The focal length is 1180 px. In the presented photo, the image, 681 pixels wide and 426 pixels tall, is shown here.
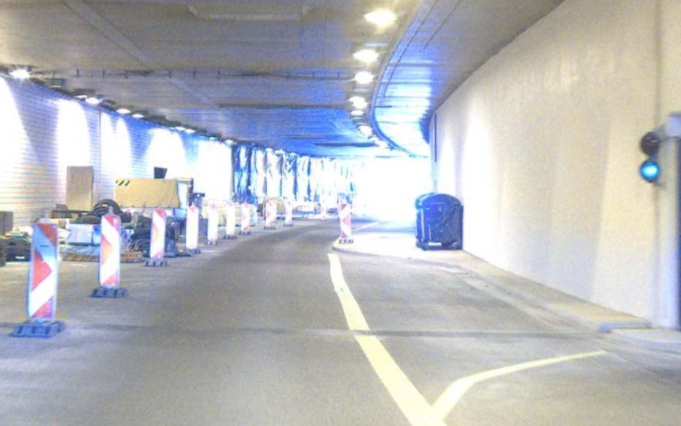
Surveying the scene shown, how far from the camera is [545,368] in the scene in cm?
1109

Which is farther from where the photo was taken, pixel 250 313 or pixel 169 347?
pixel 250 313

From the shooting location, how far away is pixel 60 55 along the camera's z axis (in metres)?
26.4

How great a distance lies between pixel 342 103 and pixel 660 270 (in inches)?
1021

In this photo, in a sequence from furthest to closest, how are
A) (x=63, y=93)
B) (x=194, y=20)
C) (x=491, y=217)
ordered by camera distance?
(x=63, y=93) > (x=491, y=217) > (x=194, y=20)

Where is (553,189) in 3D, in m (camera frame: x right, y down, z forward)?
(3.49, -0.38, 19.73)

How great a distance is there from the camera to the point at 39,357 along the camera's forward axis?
1084 centimetres

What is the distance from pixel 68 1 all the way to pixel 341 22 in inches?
189

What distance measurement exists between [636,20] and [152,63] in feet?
49.5

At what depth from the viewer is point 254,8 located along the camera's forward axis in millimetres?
19298

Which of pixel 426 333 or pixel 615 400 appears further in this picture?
pixel 426 333

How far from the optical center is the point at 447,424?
8266mm

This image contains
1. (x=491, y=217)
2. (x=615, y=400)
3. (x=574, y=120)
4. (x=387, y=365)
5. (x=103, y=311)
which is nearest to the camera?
(x=615, y=400)

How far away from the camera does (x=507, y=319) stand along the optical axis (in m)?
15.5

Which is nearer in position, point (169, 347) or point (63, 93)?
point (169, 347)

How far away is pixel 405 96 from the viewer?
119 feet

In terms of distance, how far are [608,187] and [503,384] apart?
6630mm

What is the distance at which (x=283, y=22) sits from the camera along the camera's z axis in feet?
68.4

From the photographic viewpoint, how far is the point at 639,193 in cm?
1480

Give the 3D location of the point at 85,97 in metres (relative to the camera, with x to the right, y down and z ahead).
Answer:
(-7.80, -3.38, 35.58)

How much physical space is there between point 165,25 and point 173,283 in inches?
182

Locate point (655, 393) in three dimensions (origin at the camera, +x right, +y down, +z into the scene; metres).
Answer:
(2.54, 1.40, 9.80)

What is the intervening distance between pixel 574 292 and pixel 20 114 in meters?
17.6
